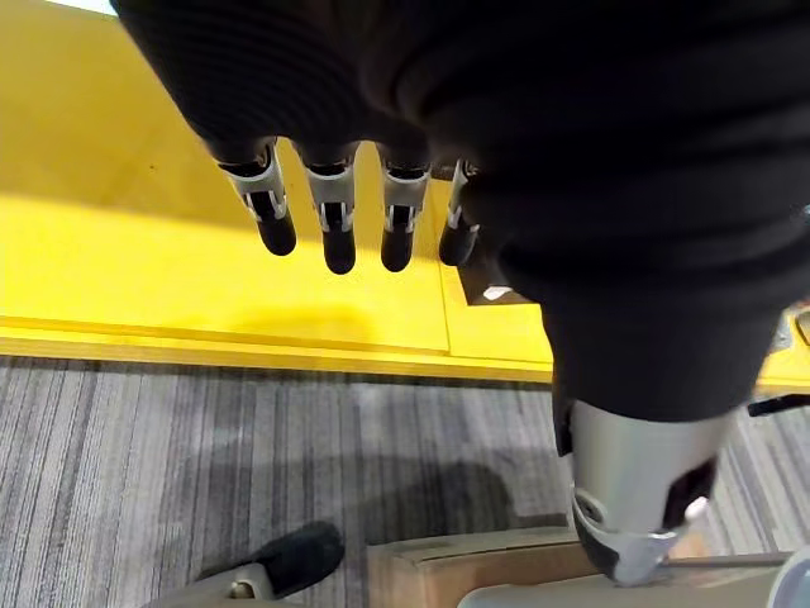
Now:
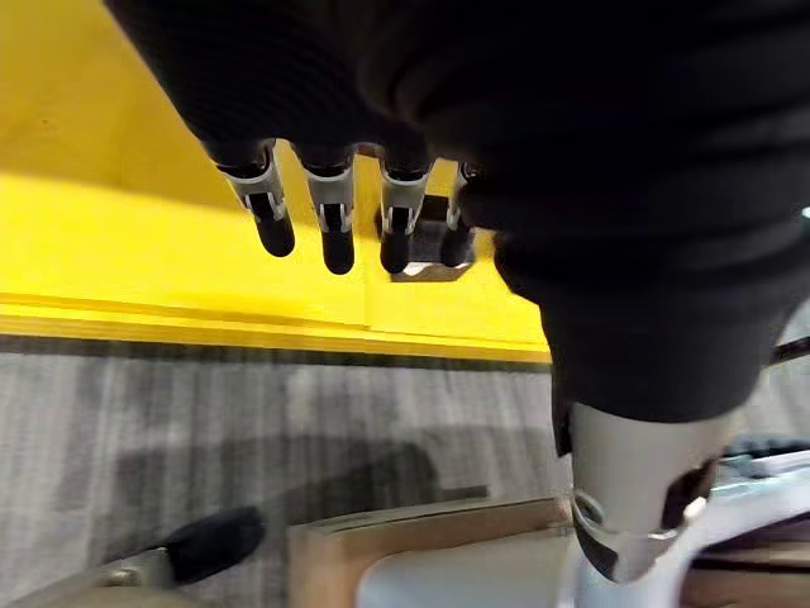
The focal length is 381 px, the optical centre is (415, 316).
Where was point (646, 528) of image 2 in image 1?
on the gripper
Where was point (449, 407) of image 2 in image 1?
[523, 429]
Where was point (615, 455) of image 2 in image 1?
on the gripper
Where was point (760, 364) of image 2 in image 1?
on the gripper
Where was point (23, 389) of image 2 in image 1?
[128, 406]
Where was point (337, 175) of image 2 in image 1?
on the gripper
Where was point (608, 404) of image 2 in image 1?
on the gripper
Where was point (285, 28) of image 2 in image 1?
on the gripper
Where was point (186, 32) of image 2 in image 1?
on the gripper
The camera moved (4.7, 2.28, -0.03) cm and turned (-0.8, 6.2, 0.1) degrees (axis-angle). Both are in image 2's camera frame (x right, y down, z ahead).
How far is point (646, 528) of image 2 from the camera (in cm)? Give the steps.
Match in image 1: it moves with the camera, so can't triangulate
Depth by eye ≈ 9.5 cm
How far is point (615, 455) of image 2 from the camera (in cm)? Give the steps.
Match in image 1: it moves with the camera, so can't triangulate
Depth by eye ≈ 8.4 cm
